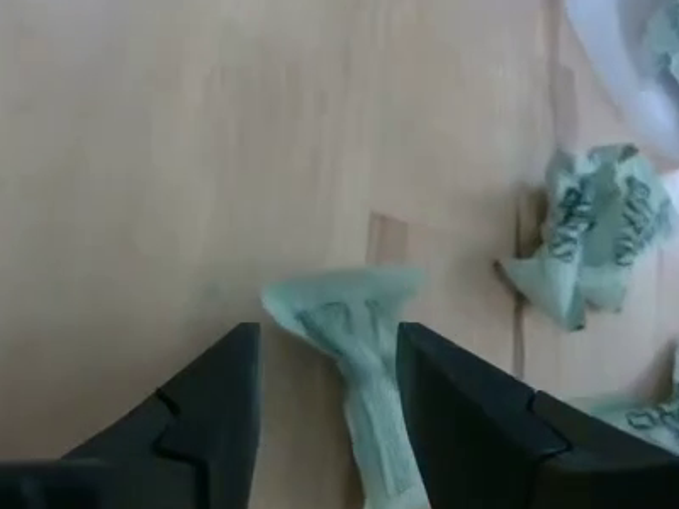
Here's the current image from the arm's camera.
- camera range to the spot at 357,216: 13.1 cm
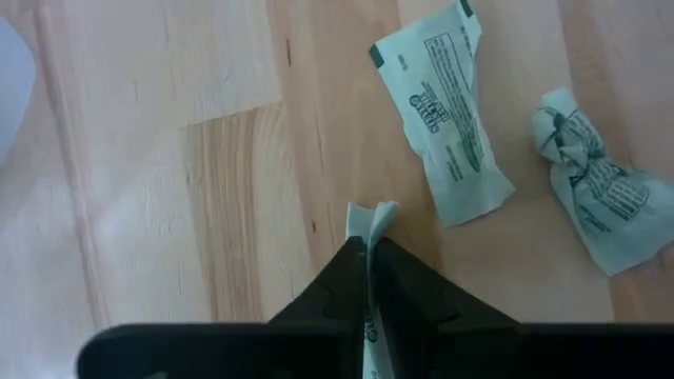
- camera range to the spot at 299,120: 11.6 cm
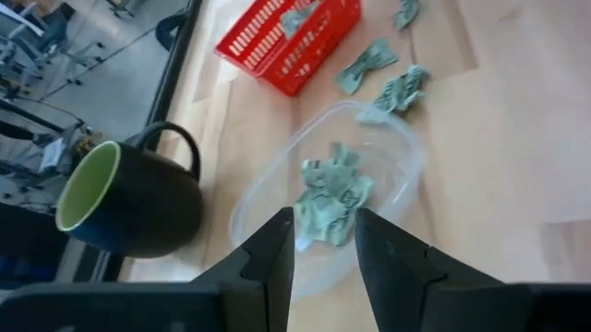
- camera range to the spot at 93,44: 360.8 cm
